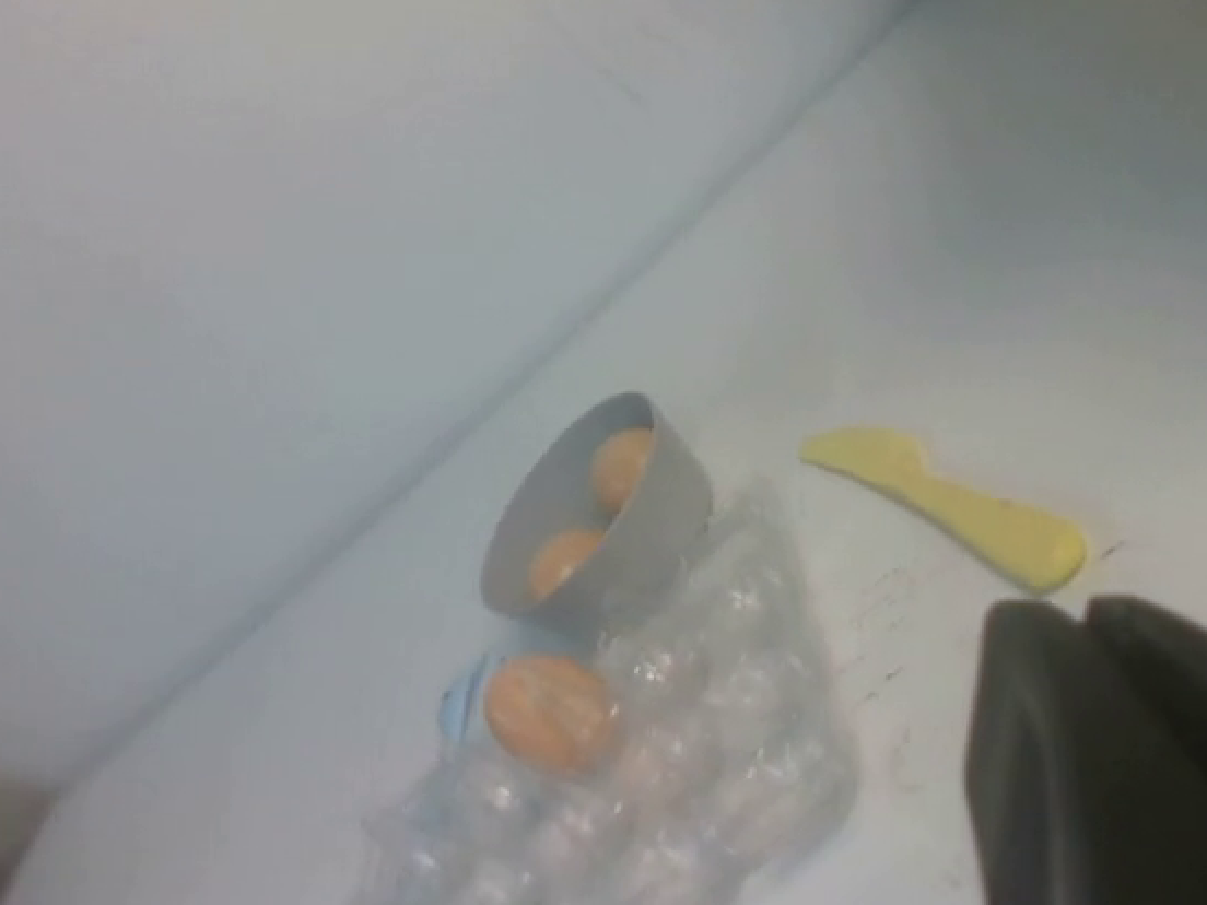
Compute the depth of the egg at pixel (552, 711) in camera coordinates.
53.0 centimeters
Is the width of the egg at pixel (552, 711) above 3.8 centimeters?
yep
